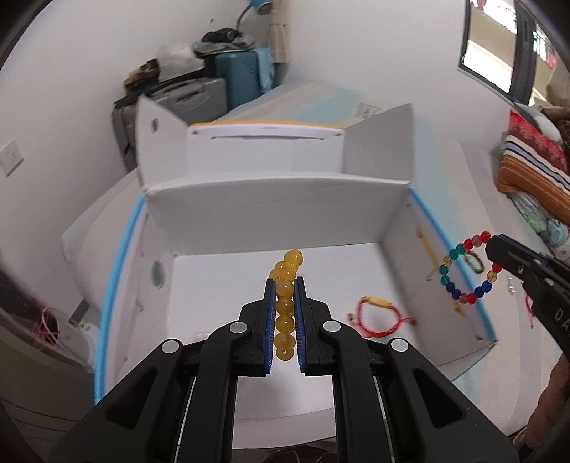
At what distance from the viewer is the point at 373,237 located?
0.327 m

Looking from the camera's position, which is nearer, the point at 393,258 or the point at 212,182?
the point at 212,182

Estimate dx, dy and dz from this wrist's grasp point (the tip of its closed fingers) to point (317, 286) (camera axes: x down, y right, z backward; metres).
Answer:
(0.034, 0.046, -0.152)

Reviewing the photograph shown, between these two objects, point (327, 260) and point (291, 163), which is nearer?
point (327, 260)

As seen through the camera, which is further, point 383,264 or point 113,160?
point 113,160

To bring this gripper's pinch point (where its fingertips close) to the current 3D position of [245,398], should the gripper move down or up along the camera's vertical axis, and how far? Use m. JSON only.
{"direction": "down", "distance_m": 0.141}

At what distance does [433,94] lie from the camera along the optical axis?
0.792 metres

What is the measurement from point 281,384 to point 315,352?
7.12 inches

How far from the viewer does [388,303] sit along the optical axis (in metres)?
0.265

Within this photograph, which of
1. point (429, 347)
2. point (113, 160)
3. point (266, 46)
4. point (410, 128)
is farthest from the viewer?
point (266, 46)

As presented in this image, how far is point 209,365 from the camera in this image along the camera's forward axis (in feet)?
0.177

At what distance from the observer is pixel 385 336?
23.4 cm

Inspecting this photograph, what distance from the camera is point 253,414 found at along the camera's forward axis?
172 mm

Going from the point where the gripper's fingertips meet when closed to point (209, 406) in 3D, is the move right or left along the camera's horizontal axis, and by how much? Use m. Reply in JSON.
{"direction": "left", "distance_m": 0.018}

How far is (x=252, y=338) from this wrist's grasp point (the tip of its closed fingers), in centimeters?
5.9

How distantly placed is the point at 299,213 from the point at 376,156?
0.618 ft

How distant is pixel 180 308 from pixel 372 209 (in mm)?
285

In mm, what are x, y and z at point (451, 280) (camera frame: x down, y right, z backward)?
(50, 185, -184)

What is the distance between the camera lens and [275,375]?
8.02 inches

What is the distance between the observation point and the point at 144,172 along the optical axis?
0.206 m

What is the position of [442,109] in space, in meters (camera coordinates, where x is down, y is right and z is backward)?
(-0.688, 0.881, -0.820)

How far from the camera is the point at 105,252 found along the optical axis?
0.302 meters

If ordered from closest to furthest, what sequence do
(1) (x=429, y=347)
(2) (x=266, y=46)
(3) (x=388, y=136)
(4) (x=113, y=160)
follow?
(1) (x=429, y=347), (3) (x=388, y=136), (4) (x=113, y=160), (2) (x=266, y=46)

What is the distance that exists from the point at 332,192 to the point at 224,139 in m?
0.280

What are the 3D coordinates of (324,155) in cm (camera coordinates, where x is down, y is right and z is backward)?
(-17.2, 9.1, -45.4)

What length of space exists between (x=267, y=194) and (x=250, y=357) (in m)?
0.198

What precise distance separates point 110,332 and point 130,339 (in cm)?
3.2
